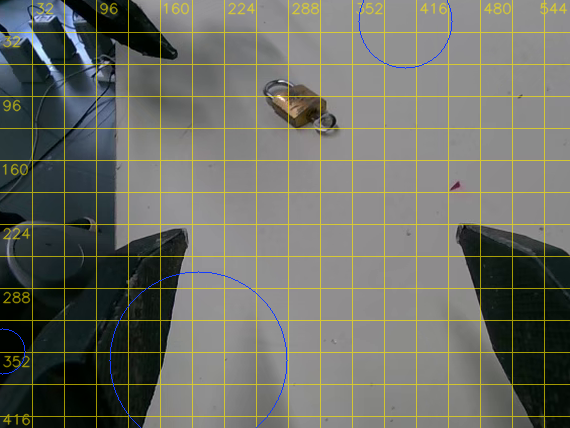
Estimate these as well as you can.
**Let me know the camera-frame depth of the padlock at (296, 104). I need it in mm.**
226 millimetres

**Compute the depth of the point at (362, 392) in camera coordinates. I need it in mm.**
139 millimetres

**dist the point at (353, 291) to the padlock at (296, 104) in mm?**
116 millimetres

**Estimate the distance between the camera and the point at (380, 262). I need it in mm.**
169 millimetres

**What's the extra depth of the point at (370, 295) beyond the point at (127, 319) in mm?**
93 millimetres

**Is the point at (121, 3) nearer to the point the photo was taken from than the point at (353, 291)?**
no

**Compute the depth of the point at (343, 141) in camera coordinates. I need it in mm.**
217 millimetres

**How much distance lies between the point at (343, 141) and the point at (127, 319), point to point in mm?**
171 millimetres

